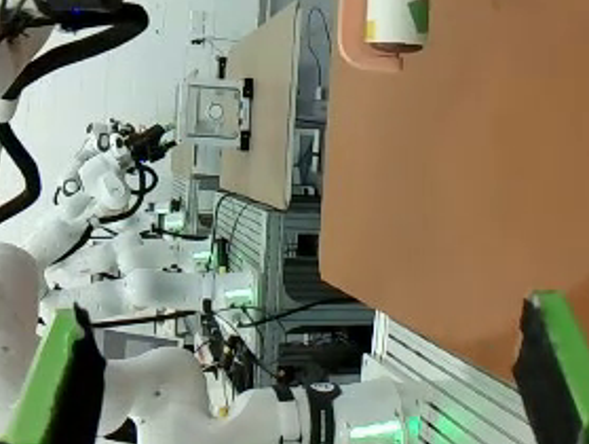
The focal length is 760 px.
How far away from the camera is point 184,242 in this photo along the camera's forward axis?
2.716 meters

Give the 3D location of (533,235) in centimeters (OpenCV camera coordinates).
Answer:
(22.1, 1.6, 68.7)

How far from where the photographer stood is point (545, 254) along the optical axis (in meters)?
0.663

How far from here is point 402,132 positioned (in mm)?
994

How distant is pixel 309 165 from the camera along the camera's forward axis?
203.5 cm

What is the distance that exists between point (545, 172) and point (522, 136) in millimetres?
56

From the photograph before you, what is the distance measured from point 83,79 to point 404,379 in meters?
3.139

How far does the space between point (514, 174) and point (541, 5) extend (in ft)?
0.541

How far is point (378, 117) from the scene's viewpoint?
1.074 m

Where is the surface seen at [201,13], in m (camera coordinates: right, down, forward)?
(-0.500, -1.096, 3.934)

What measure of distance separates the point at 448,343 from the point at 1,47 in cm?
55.7

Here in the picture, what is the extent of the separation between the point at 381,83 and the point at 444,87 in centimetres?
20.0

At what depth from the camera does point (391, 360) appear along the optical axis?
1.060 metres

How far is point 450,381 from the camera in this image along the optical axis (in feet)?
2.960

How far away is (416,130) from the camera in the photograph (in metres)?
0.945

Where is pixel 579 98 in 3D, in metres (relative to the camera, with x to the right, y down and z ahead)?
(0.243, -0.102, 0.615)

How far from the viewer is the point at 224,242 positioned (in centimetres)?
255.7

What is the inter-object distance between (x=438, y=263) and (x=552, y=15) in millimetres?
331
